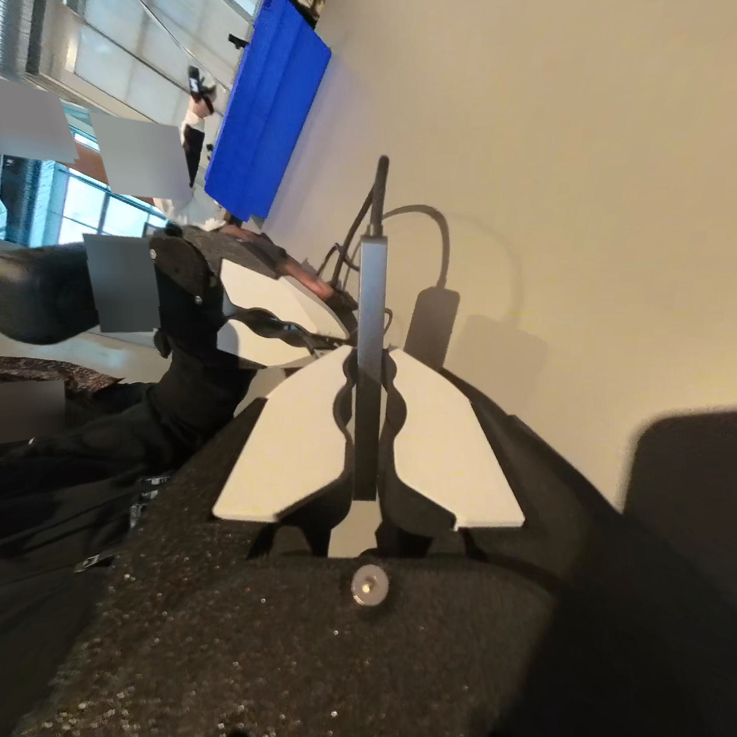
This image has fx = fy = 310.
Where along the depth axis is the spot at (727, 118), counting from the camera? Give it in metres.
The depth is 0.089 m.
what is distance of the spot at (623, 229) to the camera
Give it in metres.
Around 0.104 m.
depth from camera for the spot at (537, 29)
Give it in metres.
0.155 m.
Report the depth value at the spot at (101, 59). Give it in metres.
The camera is 4.269 m from the spot at (101, 59).
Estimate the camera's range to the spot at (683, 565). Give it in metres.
Estimated at 0.075 m.
